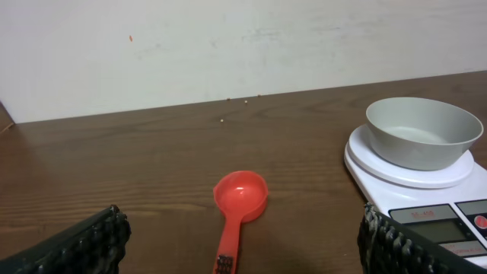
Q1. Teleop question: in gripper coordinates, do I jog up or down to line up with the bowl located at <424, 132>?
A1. down

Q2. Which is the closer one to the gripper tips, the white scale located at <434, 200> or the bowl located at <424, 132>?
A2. white scale

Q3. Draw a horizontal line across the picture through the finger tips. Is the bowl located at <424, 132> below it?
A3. no

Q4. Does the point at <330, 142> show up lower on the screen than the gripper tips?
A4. no

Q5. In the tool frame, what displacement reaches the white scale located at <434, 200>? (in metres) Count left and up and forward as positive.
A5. (-0.205, -0.106, 0.138)

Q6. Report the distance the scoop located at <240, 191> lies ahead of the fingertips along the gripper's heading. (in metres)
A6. 0.189

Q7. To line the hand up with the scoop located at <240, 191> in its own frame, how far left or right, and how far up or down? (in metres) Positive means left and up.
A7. (0.006, -0.134)

